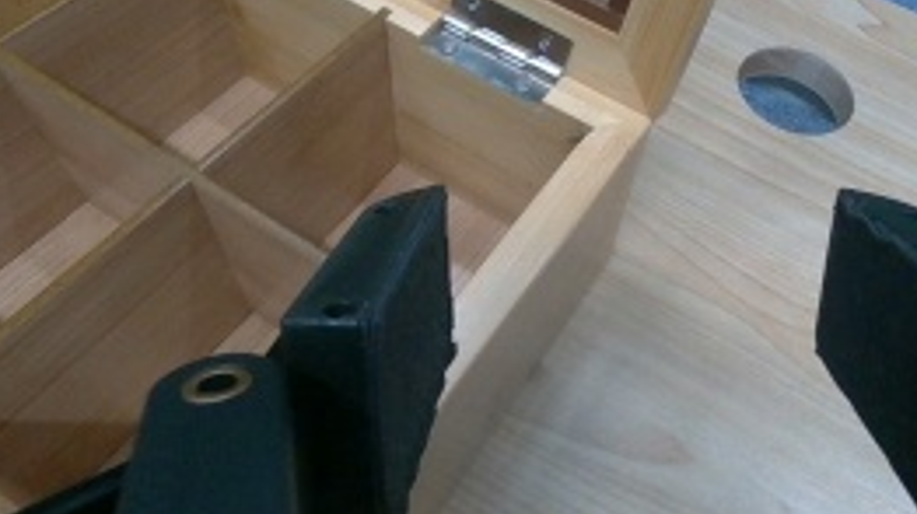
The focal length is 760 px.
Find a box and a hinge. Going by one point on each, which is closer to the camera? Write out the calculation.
Box: at (138, 82), depth ~ 23.5 cm
Hinge: at (484, 36), depth ~ 20.9 cm
Compare the depths: 20.9 < 23.5
Closer: hinge
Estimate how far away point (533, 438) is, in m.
0.222
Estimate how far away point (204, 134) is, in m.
0.262
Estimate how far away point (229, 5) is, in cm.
24.8
